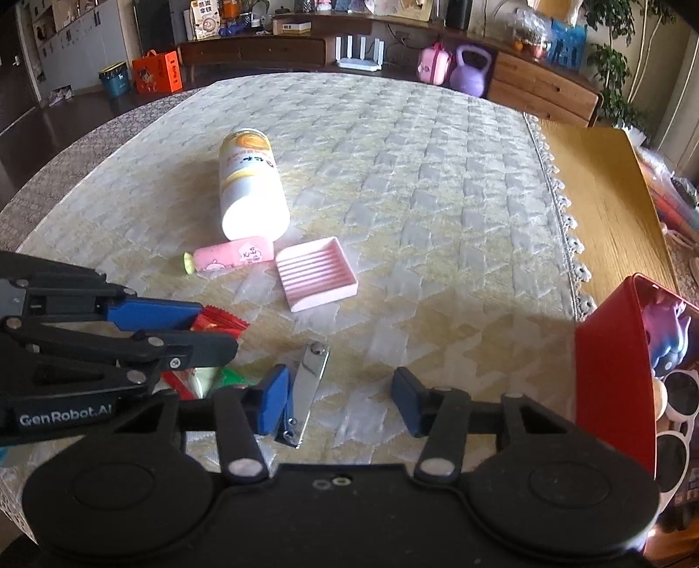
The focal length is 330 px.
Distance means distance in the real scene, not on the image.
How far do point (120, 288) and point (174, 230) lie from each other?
10.1 centimetres

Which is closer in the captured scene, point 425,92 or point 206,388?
point 206,388

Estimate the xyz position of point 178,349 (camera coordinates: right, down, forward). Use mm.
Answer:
(-72, 22, 127)

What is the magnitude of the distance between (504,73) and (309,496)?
1598mm

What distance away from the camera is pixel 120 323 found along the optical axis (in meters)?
0.135

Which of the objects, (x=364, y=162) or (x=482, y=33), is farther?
(x=482, y=33)

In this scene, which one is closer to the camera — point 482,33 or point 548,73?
point 548,73

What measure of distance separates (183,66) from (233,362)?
2.440 m

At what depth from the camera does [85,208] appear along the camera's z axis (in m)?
0.249

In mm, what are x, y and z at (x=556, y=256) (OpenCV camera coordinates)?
(176, -34, 226)

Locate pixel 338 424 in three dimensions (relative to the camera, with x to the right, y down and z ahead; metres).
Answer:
(-0.002, 0.062, 0.152)

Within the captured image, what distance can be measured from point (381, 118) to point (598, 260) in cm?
28.3

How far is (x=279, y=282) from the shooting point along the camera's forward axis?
0.201m

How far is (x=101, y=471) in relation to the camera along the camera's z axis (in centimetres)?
4.3

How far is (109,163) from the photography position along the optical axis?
29.8 centimetres

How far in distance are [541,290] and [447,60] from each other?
1496 mm

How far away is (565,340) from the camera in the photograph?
0.597 ft

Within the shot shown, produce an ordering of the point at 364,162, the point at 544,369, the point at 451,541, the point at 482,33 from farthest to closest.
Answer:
the point at 482,33 → the point at 364,162 → the point at 544,369 → the point at 451,541

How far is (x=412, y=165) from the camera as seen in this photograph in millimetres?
284

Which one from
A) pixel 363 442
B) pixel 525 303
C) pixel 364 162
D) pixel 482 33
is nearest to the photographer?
pixel 363 442

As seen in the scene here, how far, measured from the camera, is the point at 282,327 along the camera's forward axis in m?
0.182

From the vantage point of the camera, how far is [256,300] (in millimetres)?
192

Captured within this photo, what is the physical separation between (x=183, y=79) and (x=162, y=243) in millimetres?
2339
